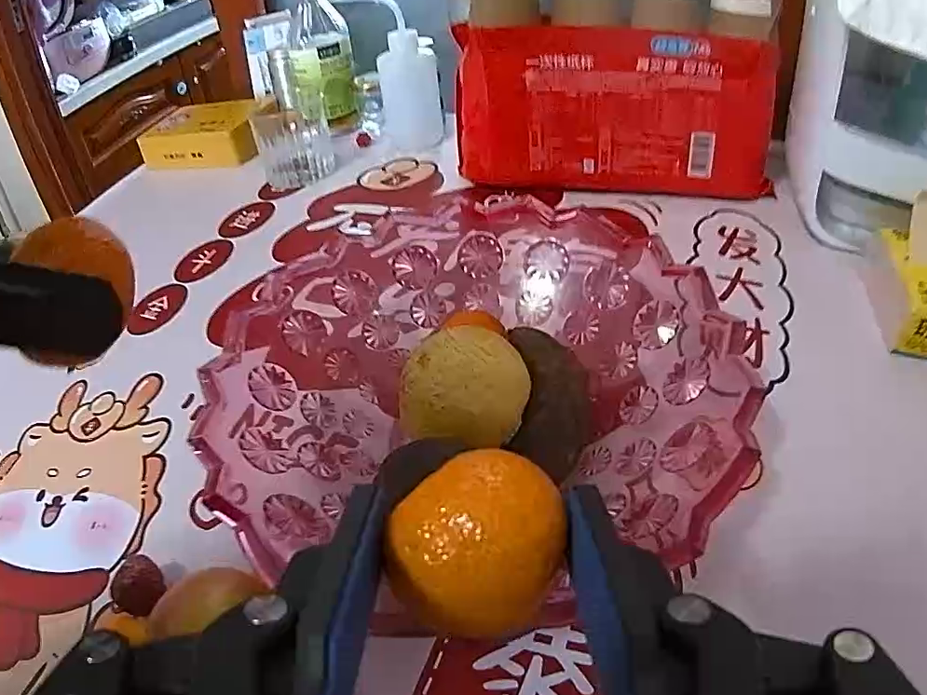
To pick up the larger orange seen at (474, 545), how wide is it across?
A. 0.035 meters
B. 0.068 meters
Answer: A.
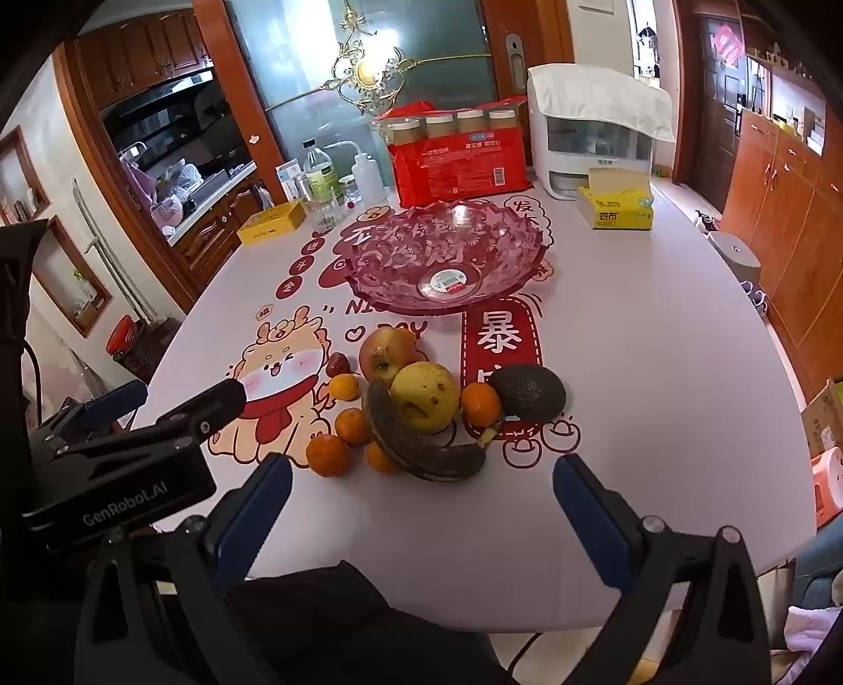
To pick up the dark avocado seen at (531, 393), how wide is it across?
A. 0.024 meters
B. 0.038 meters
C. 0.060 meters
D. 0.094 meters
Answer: C.
